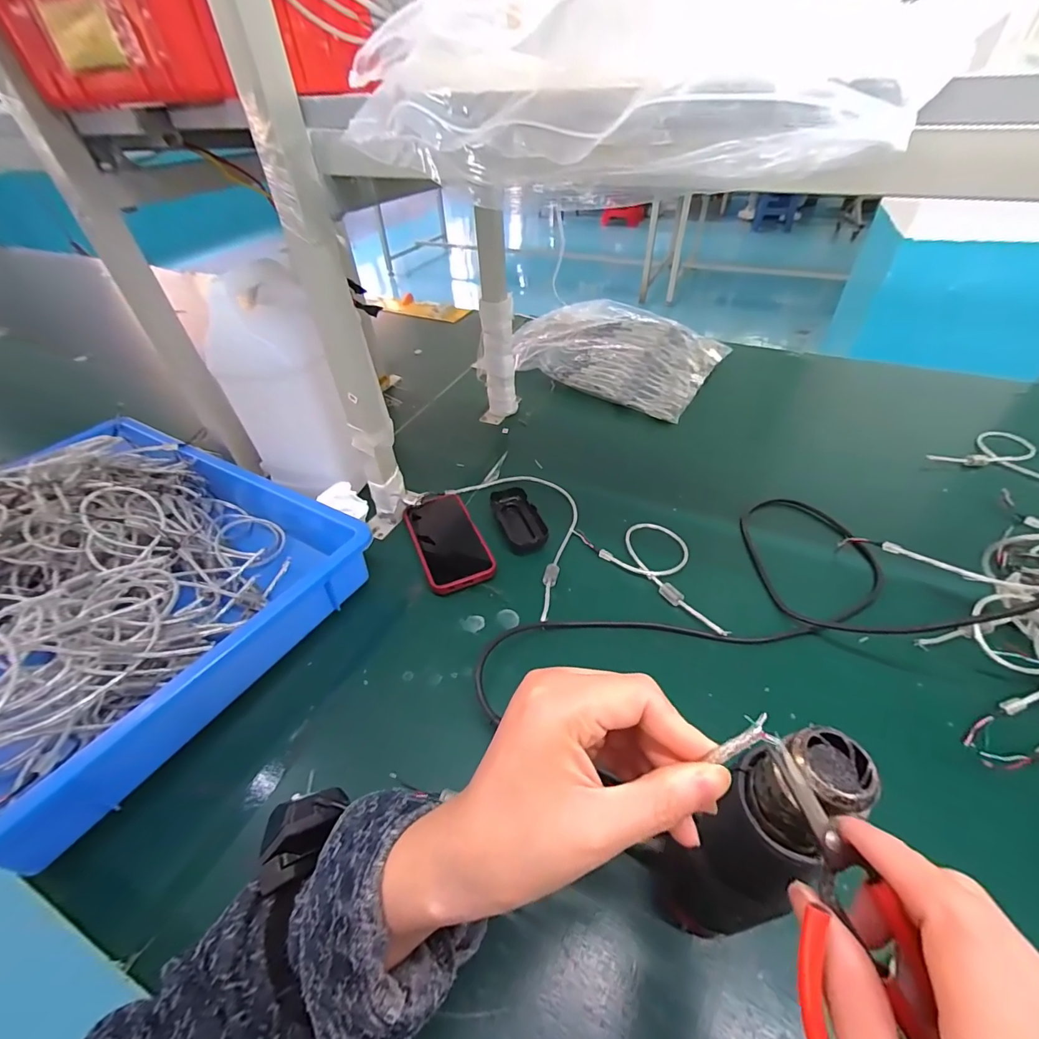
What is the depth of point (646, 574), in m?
0.558
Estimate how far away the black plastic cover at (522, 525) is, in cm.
61.0
